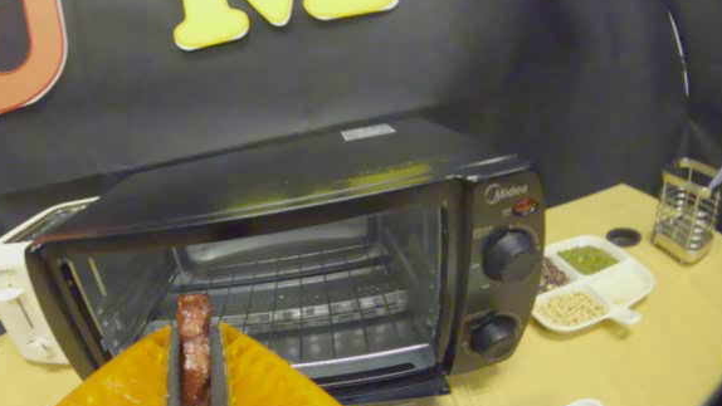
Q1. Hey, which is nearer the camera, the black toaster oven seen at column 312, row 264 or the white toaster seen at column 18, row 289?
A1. the white toaster

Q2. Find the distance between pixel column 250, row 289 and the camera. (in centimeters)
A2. About 41.3 cm from the camera.

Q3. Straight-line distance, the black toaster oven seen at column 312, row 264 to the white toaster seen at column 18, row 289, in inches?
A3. Best guess: 12.4 in.

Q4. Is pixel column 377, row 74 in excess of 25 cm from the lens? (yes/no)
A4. Yes

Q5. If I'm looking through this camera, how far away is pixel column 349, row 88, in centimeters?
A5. 59.2 cm from the camera.

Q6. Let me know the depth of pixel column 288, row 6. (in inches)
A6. I'd say 21.2 in.

